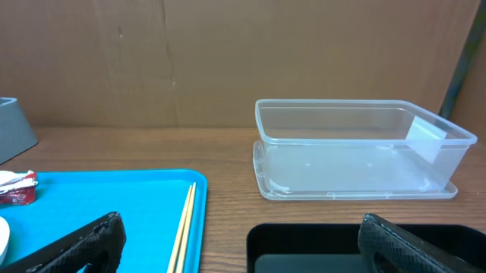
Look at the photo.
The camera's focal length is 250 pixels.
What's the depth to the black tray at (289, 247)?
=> Roughly 28.7cm.
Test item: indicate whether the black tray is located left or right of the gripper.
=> Right.
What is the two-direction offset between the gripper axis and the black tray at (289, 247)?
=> Right: 5.6cm / down: 16.8cm.
